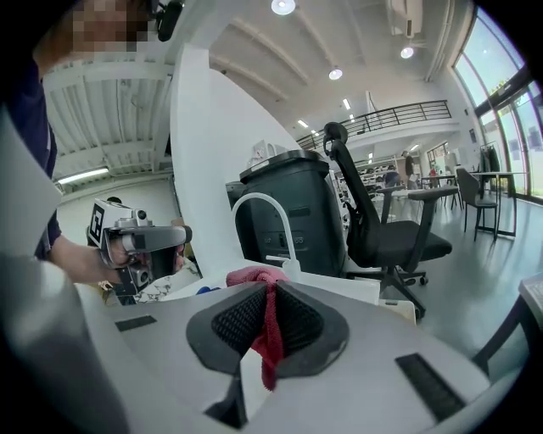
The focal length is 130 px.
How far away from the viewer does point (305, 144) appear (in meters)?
5.37

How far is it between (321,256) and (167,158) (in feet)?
11.27

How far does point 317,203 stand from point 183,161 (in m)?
0.73

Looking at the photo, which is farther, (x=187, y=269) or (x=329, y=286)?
(x=187, y=269)

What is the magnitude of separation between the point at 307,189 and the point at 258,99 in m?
5.48

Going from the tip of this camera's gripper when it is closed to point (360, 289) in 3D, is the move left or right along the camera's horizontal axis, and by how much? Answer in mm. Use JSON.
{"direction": "right", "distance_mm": 267}

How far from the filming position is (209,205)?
653mm

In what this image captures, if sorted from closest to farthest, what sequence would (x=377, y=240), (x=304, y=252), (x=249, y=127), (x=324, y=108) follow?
1. (x=377, y=240)
2. (x=304, y=252)
3. (x=249, y=127)
4. (x=324, y=108)

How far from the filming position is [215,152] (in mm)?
683

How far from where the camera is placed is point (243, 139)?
1.90 meters

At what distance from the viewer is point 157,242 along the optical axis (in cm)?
13.2

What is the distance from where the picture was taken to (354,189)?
1.756 ft

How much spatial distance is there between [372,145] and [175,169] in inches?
240.72

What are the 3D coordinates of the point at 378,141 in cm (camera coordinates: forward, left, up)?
(355.6, -399.4, 292.0)

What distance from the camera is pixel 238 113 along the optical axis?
1.84m

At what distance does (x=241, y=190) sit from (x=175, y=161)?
62.5 cm

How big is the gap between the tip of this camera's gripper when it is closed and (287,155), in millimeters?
614

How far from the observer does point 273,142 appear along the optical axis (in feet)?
8.19

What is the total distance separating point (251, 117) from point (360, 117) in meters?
4.42

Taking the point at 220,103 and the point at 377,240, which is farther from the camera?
the point at 220,103

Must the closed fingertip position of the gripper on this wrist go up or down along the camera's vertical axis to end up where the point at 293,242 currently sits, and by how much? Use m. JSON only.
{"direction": "down", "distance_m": 0.084}

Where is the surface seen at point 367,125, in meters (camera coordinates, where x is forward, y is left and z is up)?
(3.543, -3.611, 3.557)

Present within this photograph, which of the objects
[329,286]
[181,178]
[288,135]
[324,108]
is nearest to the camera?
[329,286]

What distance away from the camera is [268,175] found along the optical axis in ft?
2.43

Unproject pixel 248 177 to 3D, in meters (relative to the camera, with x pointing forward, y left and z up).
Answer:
(0.803, 0.158, 0.267)

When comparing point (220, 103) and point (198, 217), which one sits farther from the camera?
point (220, 103)

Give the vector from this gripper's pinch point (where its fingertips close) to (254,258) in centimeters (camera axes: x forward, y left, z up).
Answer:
(96.0, 14.3, -29.3)
